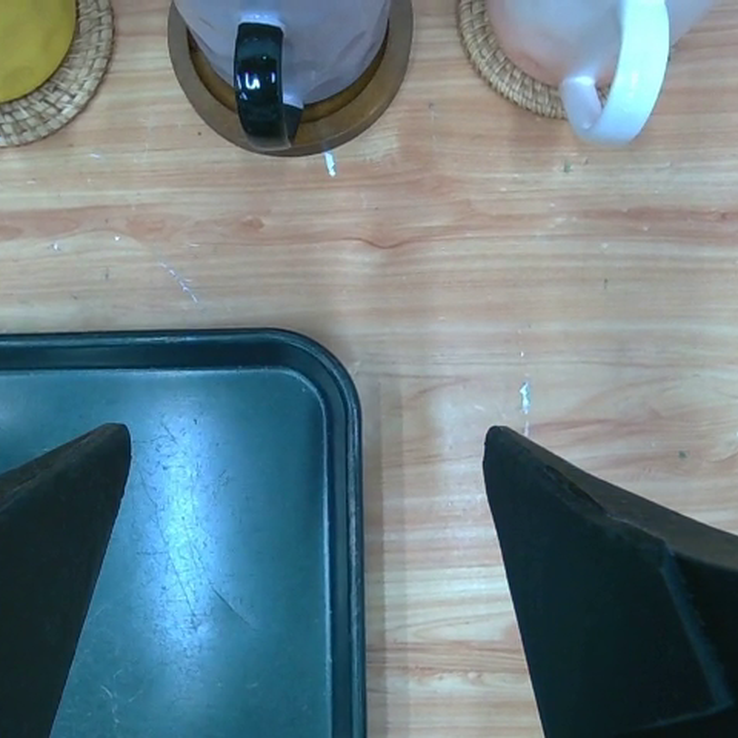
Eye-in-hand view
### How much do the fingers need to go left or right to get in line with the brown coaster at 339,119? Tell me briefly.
0.011 m right, roughly.

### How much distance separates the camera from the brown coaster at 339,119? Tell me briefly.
Roughly 0.260 m.

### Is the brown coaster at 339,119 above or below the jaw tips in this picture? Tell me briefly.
In the picture, the brown coaster at 339,119 is above the jaw tips.

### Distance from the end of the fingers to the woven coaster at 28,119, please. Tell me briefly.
My estimate: 0.225 m.

